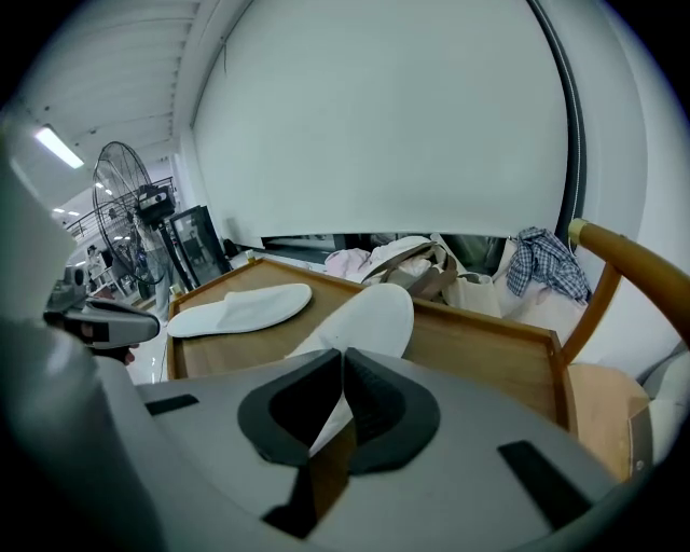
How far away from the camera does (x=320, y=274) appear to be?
0.320 meters

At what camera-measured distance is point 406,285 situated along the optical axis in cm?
44.3

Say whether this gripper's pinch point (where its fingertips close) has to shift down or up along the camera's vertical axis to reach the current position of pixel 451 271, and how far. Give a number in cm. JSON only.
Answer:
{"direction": "up", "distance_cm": 5.7}

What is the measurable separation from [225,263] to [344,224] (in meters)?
1.508

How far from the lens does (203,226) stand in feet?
4.038

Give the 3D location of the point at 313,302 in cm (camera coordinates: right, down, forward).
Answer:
(-5.4, 4.7, 25.8)

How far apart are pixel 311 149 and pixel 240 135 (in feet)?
2.186

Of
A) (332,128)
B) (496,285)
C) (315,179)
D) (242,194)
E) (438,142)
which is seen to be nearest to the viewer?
(438,142)

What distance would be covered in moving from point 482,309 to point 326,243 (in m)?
1.060

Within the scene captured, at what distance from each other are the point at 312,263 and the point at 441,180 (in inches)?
35.10

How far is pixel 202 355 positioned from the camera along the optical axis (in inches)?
6.76

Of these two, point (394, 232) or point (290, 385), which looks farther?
point (394, 232)

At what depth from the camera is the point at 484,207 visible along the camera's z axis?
0.397 m

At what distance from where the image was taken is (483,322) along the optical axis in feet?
0.506

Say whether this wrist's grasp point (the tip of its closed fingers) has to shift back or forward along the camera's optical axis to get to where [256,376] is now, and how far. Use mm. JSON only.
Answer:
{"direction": "back", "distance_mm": 44}

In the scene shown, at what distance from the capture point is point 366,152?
1.638 feet

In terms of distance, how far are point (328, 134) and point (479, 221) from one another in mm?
630

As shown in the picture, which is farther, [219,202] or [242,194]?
[219,202]

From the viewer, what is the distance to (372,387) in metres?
0.074

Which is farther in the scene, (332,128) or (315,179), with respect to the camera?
(315,179)

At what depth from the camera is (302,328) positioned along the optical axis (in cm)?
21.1

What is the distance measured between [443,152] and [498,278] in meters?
0.432

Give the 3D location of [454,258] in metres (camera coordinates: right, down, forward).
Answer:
(0.315, -0.044, 0.428)

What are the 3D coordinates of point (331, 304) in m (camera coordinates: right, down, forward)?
(-0.023, 0.048, 0.246)

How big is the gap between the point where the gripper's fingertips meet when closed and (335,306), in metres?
0.133

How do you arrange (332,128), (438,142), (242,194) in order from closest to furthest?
(438,142) → (332,128) → (242,194)

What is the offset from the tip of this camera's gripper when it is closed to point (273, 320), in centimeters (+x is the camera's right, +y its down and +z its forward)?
(-9.9, 1.6, 11.2)
